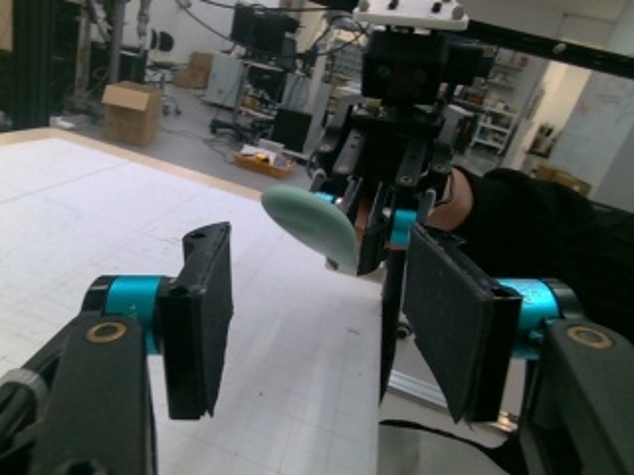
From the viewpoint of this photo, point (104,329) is 6.5 centimeters away.
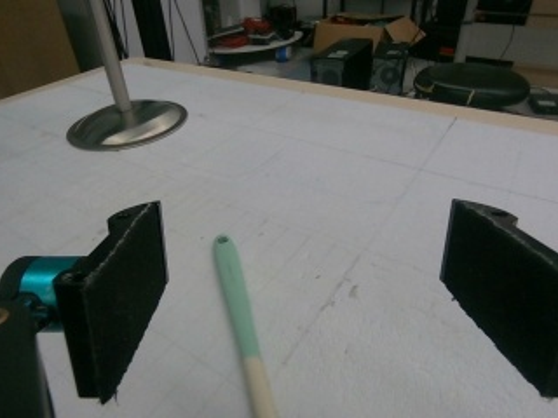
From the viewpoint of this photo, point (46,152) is 41.8 centimeters away.
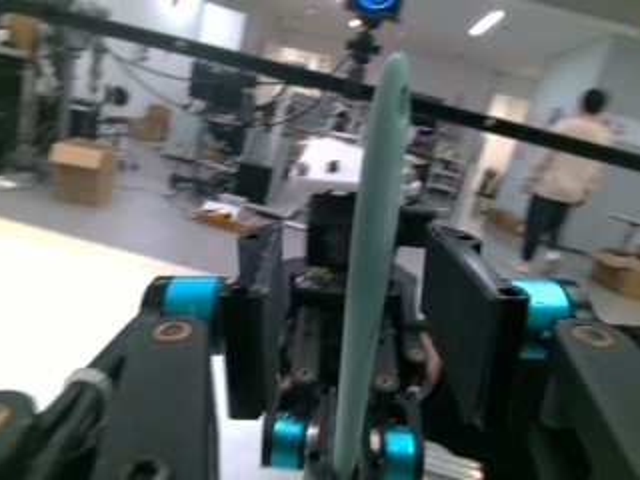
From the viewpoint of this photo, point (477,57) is 500.5 centimeters away.
